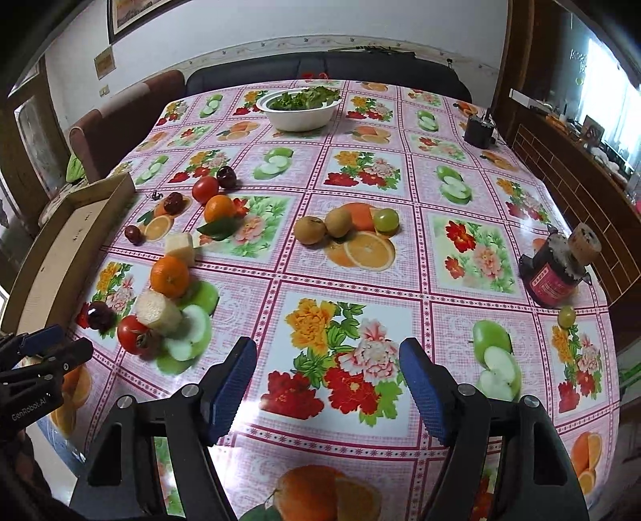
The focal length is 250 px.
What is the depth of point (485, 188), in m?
0.281
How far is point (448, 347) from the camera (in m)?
0.162
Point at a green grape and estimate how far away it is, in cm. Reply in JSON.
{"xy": [386, 219], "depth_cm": 22.2}
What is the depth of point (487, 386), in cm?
13.9
